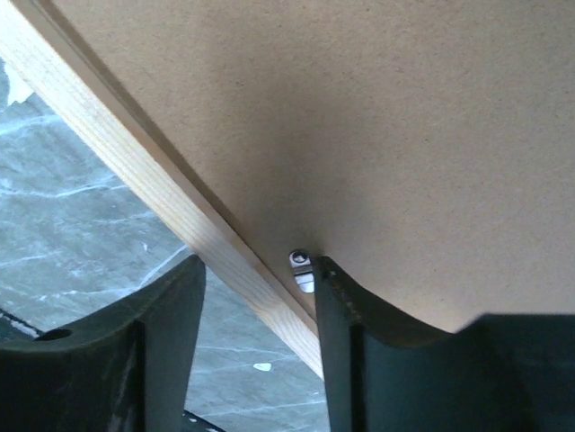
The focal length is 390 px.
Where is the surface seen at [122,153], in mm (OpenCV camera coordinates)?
(-51, -19, 119)

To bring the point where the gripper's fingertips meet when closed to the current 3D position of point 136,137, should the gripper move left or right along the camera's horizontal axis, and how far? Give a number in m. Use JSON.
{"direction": "left", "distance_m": 0.035}

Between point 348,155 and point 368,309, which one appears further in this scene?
point 348,155

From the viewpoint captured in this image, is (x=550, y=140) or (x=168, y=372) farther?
(x=550, y=140)

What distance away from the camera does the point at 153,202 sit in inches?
5.12

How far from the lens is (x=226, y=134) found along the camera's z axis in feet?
0.398

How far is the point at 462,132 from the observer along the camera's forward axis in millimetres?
121

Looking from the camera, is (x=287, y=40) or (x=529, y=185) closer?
(x=287, y=40)

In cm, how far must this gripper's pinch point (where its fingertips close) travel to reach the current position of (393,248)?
5.2

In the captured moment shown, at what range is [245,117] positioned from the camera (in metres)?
0.118

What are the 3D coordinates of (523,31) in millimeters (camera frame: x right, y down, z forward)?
(62, -49, 104)

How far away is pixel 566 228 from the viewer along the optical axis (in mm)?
146

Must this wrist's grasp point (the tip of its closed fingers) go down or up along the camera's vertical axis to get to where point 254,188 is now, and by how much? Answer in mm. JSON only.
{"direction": "up", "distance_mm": 27}

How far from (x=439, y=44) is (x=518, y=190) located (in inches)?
2.38

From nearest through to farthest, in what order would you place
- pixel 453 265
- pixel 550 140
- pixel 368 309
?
1. pixel 368 309
2. pixel 550 140
3. pixel 453 265

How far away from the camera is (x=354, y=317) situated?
8.5 centimetres

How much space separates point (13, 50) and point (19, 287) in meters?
0.121

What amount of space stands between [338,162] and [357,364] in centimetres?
7.0

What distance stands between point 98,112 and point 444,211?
118 mm

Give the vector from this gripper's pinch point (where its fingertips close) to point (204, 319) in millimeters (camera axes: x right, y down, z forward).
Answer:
(-31, 34, 45)

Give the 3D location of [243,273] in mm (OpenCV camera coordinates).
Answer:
(-17, 22, 151)

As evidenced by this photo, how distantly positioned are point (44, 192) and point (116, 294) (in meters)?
0.060

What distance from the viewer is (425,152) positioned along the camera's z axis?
0.125 m

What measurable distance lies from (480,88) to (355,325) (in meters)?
0.079

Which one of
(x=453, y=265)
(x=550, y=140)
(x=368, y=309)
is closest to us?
(x=368, y=309)

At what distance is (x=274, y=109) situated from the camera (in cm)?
11.6

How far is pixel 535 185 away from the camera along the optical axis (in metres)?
0.134
